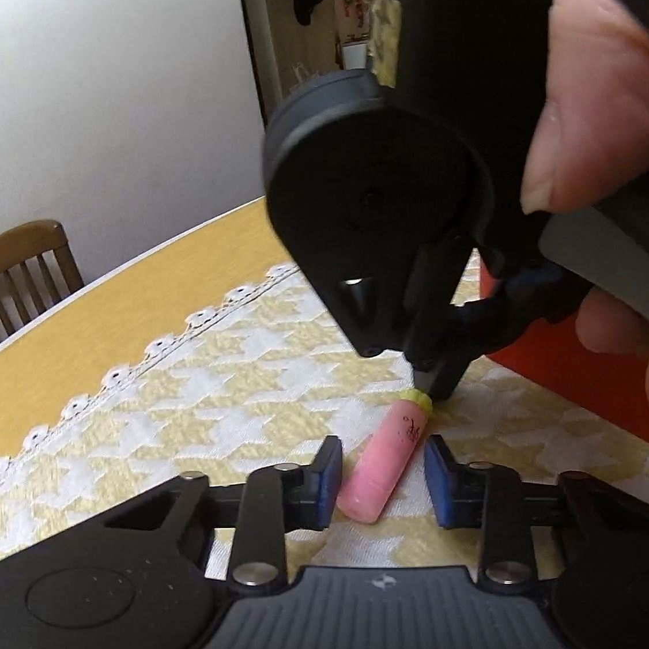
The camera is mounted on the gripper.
Is the yellow woven cloth or the pink tube the nearer one?
Answer: The pink tube
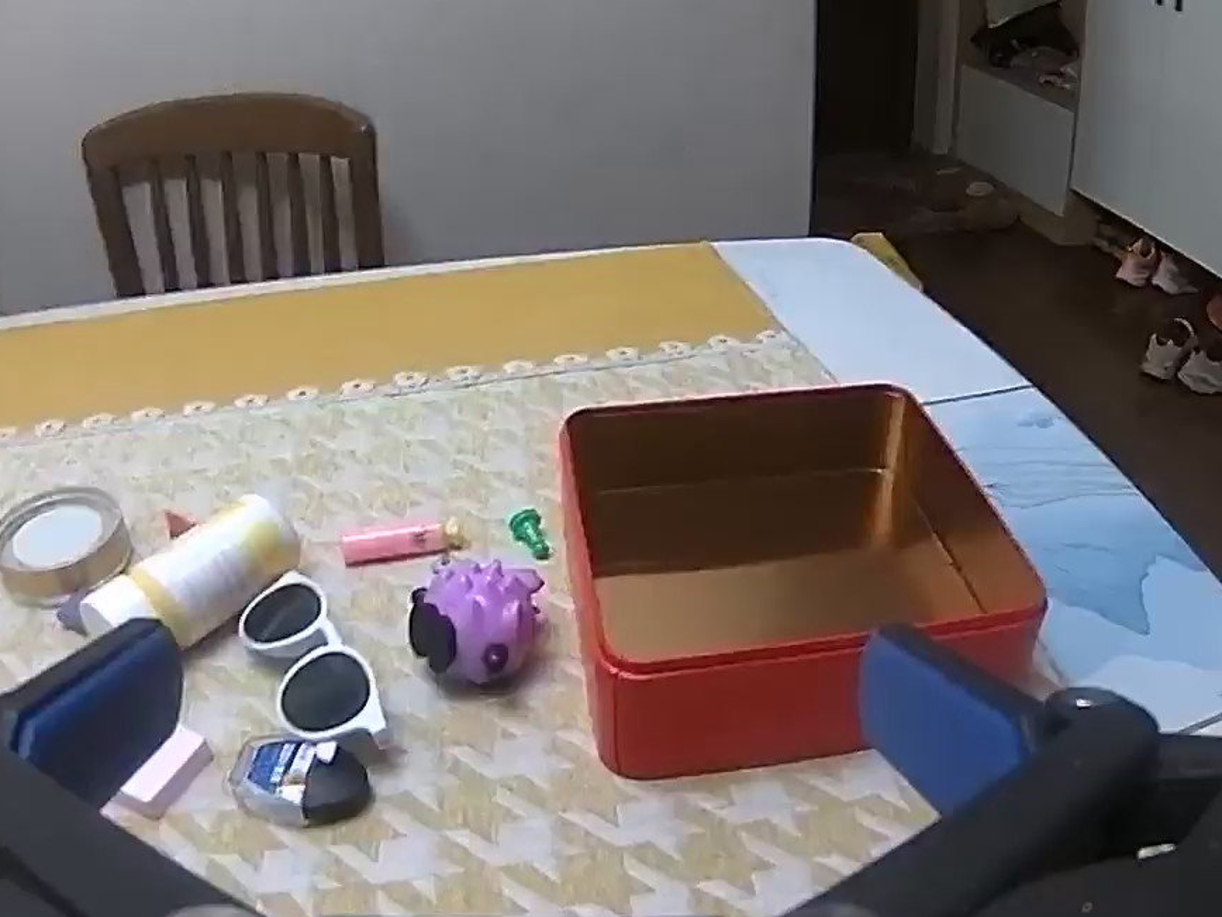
Is the yellow patterned cloth at 496,814 or the yellow woven cloth at 192,350 the nearer one?
Answer: The yellow patterned cloth
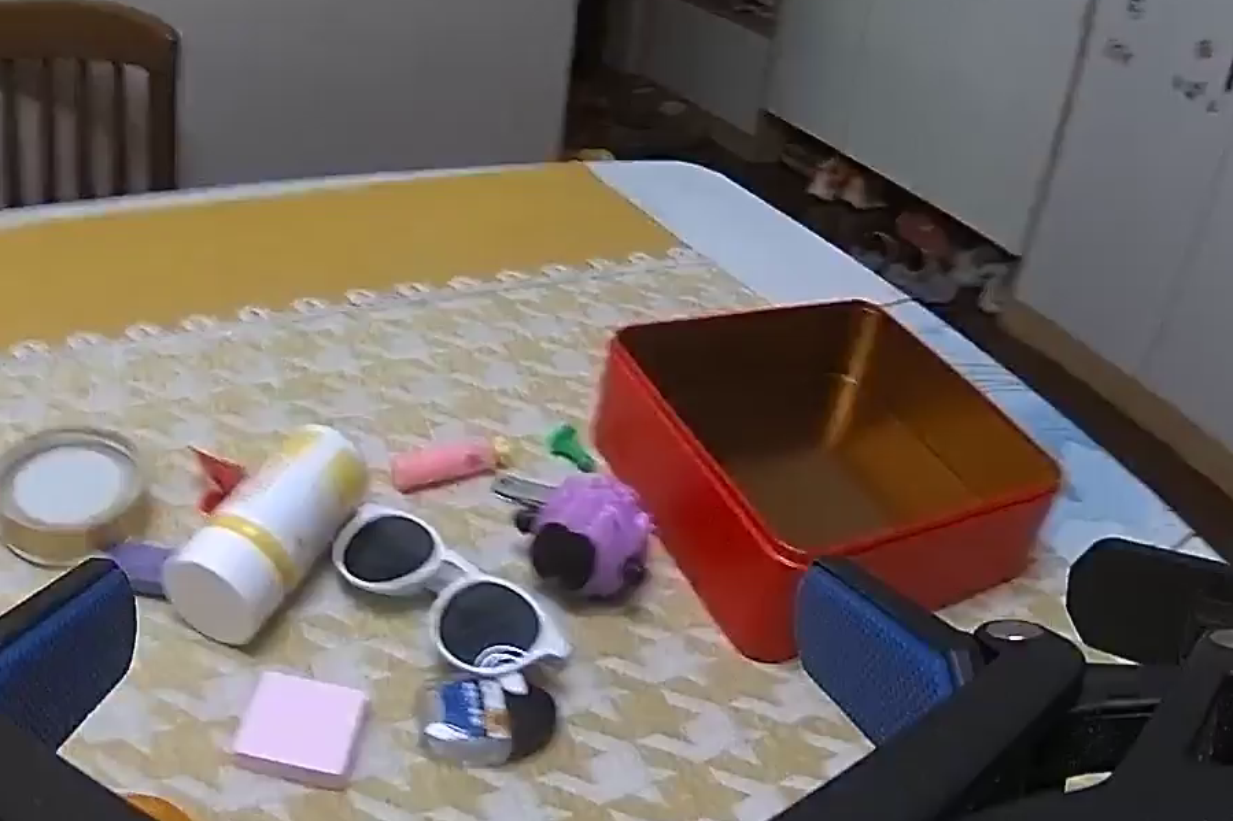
Is the pink block at 299,729 or the purple toy the nearer one?
Answer: The pink block
